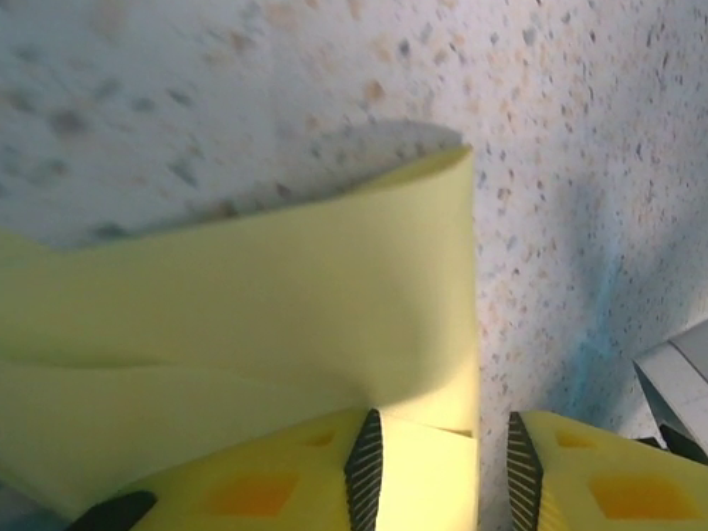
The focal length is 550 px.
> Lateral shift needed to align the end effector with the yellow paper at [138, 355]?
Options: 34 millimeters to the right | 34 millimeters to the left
34 millimeters to the left
